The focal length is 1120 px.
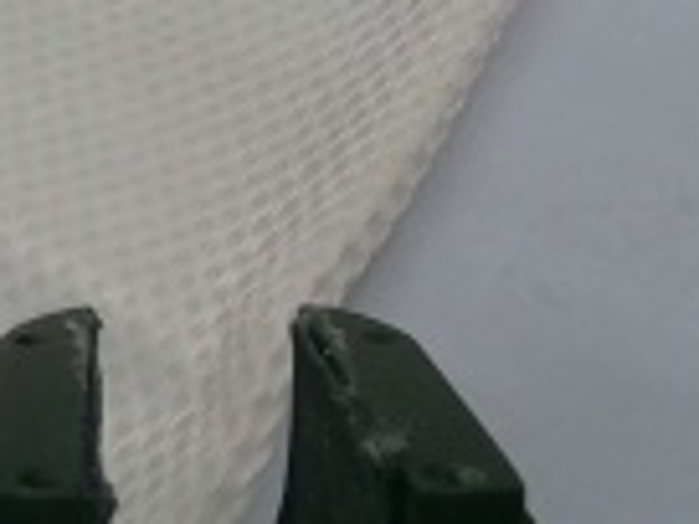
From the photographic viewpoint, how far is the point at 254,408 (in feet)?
0.453

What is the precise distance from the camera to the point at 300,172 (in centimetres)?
16.6

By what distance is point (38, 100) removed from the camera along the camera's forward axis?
17.1 cm

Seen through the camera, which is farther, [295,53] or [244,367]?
[295,53]

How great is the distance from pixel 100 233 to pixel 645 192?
76 millimetres

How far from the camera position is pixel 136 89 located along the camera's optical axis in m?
0.173

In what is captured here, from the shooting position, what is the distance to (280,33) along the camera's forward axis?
179mm

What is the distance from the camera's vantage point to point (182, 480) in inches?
5.17

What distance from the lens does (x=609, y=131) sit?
171mm

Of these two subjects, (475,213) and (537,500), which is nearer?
(537,500)

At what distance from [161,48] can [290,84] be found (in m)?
0.021

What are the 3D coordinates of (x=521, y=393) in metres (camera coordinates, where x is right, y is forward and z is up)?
(0.021, 0.150, -0.017)

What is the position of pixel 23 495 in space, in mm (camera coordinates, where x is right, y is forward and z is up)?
(-22, 72, -16)

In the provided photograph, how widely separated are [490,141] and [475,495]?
0.102m

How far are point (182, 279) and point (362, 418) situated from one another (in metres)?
0.076

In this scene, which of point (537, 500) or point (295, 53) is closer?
point (537, 500)

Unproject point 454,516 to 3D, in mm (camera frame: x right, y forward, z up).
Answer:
(6, 73, -16)

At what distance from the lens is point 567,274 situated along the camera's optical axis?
6.25 inches

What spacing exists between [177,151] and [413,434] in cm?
9.7

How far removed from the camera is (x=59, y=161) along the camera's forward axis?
0.165 meters

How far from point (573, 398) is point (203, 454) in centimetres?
4.8
